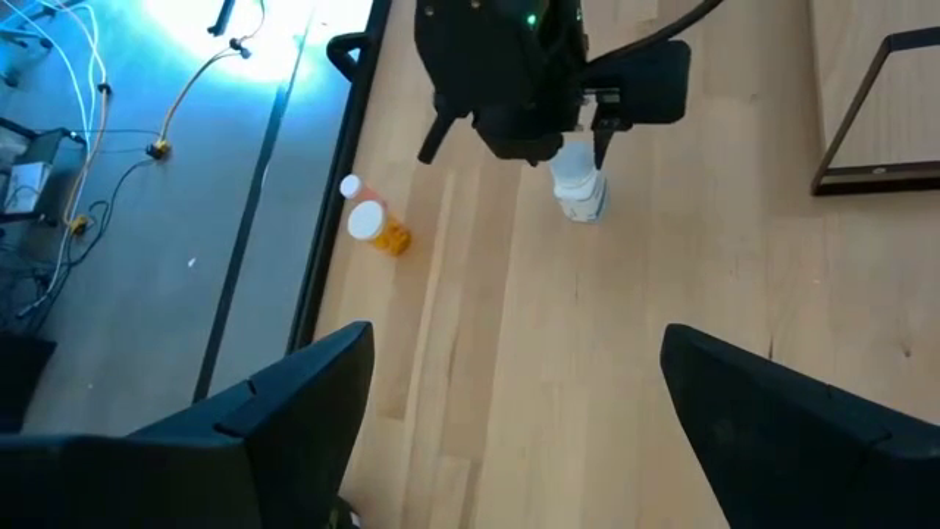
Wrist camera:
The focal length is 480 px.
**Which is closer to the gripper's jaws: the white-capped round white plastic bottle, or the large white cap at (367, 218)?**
the white-capped round white plastic bottle

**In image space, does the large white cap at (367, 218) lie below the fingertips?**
no

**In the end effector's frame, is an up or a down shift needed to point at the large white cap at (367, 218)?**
down

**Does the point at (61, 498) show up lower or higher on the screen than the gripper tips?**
lower

